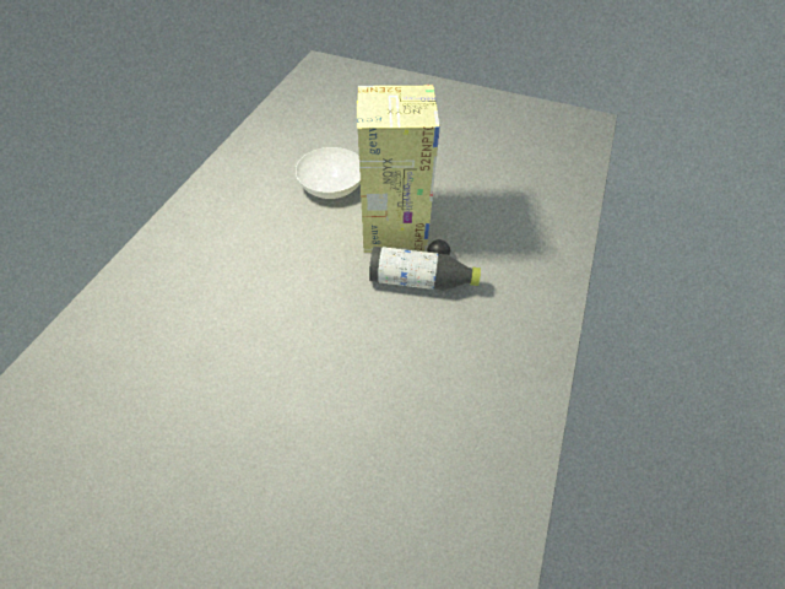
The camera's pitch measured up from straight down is 37°.
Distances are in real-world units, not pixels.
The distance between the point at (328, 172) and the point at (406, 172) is 30.3 cm.
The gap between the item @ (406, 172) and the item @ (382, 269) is 2.1 cm.
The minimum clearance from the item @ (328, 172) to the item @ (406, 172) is 2.8 cm.
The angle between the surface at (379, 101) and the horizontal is 0°.
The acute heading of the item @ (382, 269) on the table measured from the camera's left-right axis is 8°.
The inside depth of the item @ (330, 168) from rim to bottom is 4.4 cm.
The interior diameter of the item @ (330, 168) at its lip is 12.8 cm.
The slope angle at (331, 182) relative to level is 2°.
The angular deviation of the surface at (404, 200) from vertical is 0°.
